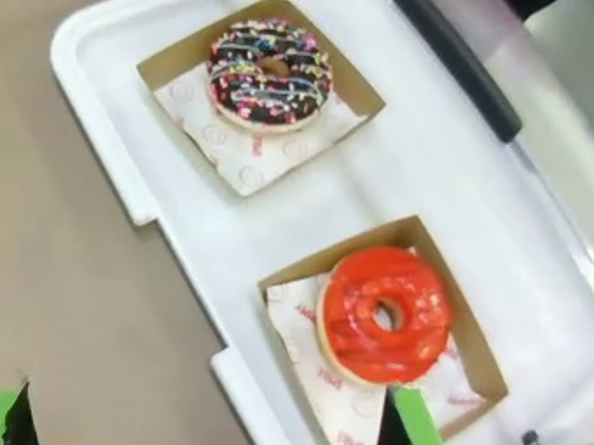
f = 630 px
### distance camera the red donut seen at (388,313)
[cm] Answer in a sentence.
From the lens, the red donut seen at (388,313) is about 42.5 centimeters away.

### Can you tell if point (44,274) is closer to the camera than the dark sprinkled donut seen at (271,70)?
yes

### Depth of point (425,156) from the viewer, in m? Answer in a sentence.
In this image, the depth of point (425,156) is roughly 0.501 meters.

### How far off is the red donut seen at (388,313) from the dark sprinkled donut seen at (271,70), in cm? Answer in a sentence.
A string stretched from the dark sprinkled donut seen at (271,70) to the red donut seen at (388,313) would measure 19.4 centimeters.

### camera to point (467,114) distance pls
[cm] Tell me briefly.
The z-distance from the camera to point (467,114) is 52.8 centimeters.

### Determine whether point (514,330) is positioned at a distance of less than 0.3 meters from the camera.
no

